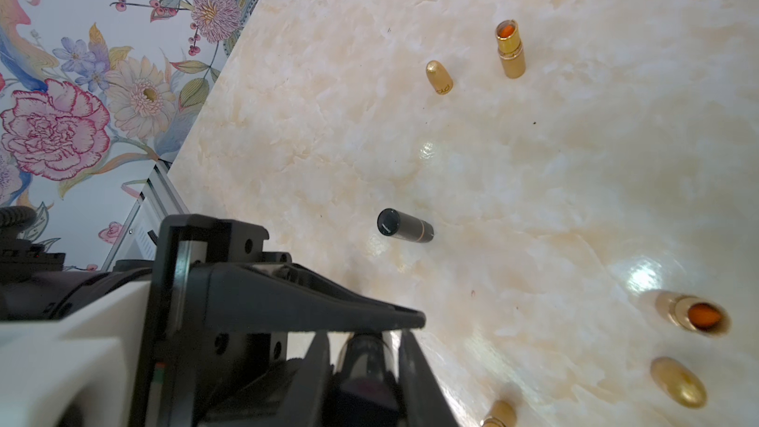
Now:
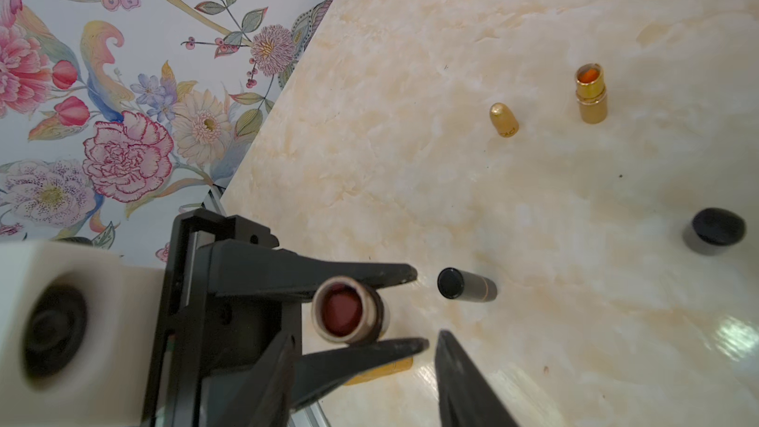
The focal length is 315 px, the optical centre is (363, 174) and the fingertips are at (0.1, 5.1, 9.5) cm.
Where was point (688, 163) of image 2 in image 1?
[586, 109]
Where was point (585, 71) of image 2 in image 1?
[503, 26]
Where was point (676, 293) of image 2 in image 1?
[573, 217]
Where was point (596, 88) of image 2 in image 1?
[513, 42]
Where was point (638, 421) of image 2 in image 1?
[542, 322]
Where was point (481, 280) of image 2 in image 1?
[418, 222]
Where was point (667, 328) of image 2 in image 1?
[566, 246]
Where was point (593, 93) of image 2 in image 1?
[511, 47]
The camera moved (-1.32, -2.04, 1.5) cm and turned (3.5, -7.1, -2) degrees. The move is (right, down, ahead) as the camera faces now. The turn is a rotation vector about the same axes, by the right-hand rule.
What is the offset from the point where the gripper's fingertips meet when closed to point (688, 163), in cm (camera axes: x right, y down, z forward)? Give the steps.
Same point in image 1: (586, 109)
Lens distortion: small
With the camera's turn undone = (586, 109) rotated by (-3.5, 7.1, 2) degrees = (650, 132)
Disparity in x = 650 - 688 = -38 px
Pixels from centre = 650 - 363 = 287 px
Depth = (focal length × move right - pixels from centre × move ahead) / disparity = (315 × (-1.32) - 287 × 1.5) / (-38) = (-415.8 - 430.5) / (-38) = -846.3 / (-38) = 22.3 cm
Right of the camera ≈ 23.2 cm
Down from the camera ≈ -0.6 cm
From the fingertips = (right, down, depth) - fingertips = (23.2, -0.6, 22.3) - (0.1, 5.1, 9.5) = (23.1, -5.7, 12.8) cm
Between the fingers? no
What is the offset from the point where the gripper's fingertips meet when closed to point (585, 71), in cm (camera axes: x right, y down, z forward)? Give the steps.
Same point in image 1: (503, 26)
Lens distortion: small
With the camera's turn undone = (503, 26) rotated by (-3.5, 7.1, 2) degrees = (553, 46)
Disparity in x = 553 - 585 = -32 px
Pixels from centre = 553 - 363 = 190 px
Depth = (focal length × move right - pixels from centre × move ahead) / disparity = (315 × (-1.32) - 190 × 1.5) / (-32) = (-415.8 - 285) / (-32) = -700.8 / (-32) = 21.9 cm
Right of the camera ≈ 15.5 cm
Down from the camera ≈ -6.7 cm
From the fingertips = (right, down, depth) - fingertips = (15.5, -6.7, 21.9) - (0.1, 5.1, 9.5) = (15.4, -11.8, 12.4) cm
Between the fingers? no
